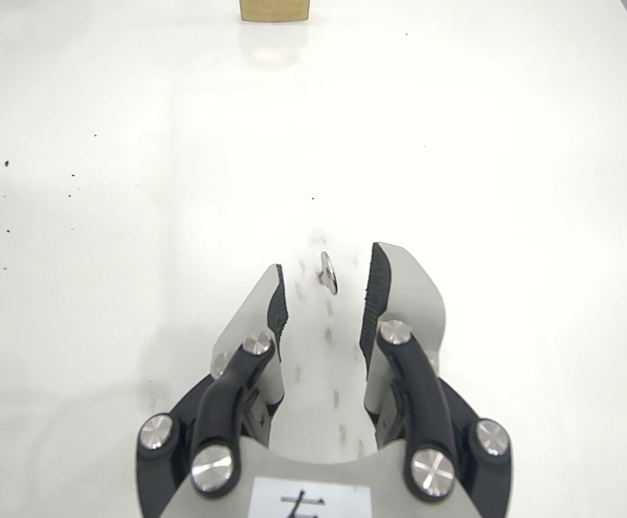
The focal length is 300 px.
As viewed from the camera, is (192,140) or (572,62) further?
(572,62)

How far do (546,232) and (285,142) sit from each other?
0.172 meters

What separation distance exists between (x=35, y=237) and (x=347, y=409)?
189 mm

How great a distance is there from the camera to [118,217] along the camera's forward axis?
158mm

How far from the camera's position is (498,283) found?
172mm

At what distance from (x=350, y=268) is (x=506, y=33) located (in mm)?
231

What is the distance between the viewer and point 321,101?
0.189m

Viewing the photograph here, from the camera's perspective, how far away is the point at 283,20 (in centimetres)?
19.9

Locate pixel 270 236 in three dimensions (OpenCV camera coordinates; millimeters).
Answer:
(-22, -13, 163)

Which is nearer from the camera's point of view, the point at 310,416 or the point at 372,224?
the point at 310,416

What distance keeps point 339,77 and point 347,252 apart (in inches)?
4.70

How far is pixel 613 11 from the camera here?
0.253 meters

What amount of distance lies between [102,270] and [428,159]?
199 millimetres

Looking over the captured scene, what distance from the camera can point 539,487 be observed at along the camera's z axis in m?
0.146

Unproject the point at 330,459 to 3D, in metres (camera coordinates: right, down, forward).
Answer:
(0.008, 0.095, 0.138)

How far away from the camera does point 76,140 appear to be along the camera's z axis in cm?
16.7

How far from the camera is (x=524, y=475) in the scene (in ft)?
0.483

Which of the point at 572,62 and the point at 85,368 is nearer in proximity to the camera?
the point at 85,368

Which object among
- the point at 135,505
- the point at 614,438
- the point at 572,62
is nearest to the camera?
the point at 135,505

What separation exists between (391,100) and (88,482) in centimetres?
27.0

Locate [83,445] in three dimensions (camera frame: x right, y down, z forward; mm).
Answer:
(-109, 88, 130)

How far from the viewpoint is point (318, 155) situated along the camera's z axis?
7.04 inches

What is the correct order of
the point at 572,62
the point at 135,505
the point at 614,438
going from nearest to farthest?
the point at 135,505 < the point at 614,438 < the point at 572,62
